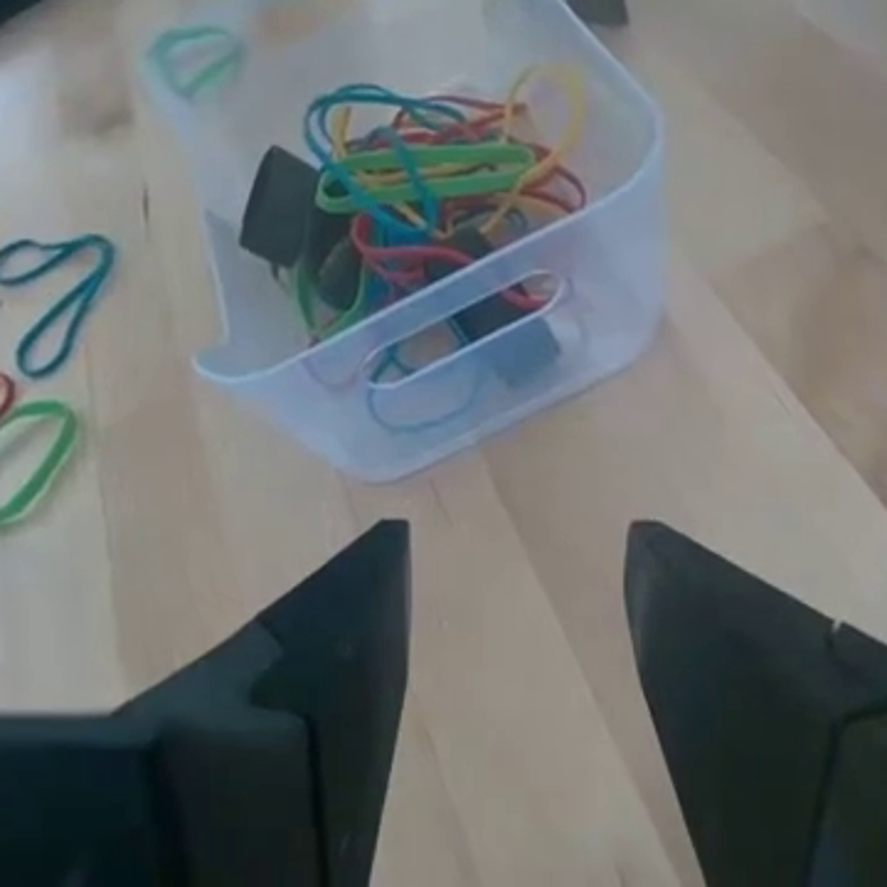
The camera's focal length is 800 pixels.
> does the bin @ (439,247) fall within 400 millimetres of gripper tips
yes
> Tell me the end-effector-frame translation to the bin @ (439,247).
left: 11 millimetres, up: 22 millimetres, forward: 181 millimetres
